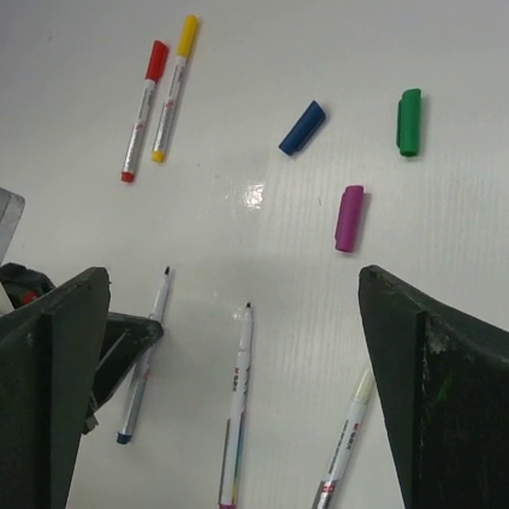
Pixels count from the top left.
Question: Taking min over x of the image's centre point and the red cap seen at (160, 48), which would be picked, the centre or the object?
Answer: The object.

Question: So that the arms' paths don't cross, which object should the left-hand arm in the image handle, the blue cap seen at (313, 118) or the red cap seen at (160, 48)?
Answer: The red cap.

